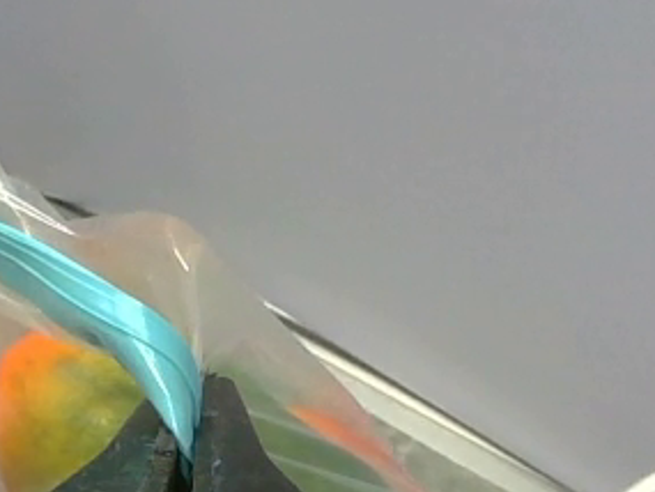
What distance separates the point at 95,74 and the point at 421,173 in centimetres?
33.4

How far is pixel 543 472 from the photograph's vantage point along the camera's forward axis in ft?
2.50

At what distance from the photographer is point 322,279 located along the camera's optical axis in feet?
2.64

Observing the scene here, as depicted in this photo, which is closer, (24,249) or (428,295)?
(24,249)

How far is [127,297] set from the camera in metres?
0.13

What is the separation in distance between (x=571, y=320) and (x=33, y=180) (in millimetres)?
608

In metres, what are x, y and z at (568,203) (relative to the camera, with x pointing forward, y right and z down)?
(0.610, 0.155, -0.027)

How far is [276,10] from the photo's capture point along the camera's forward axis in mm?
661

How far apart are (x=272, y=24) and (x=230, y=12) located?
0.04 m

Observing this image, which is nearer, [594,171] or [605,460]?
[594,171]

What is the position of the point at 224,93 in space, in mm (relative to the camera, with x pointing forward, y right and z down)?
(741, -86, -124)

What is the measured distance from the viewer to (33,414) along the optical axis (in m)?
0.18

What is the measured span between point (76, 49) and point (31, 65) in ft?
0.26

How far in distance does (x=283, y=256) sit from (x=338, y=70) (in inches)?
8.45

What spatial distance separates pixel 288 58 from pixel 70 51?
25.2 cm

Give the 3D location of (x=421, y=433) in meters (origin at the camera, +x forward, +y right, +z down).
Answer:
(0.776, 0.079, 0.160)

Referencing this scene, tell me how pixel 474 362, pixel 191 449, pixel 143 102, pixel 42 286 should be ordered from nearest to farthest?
pixel 191 449 < pixel 42 286 < pixel 474 362 < pixel 143 102

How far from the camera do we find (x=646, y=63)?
1.738 ft

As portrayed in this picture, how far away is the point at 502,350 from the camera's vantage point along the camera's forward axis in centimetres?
72.4

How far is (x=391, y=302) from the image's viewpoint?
77.0cm

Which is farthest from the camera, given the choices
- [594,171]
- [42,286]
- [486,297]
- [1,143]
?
[1,143]

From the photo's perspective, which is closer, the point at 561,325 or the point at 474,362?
the point at 561,325

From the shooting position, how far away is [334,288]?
2.640 ft
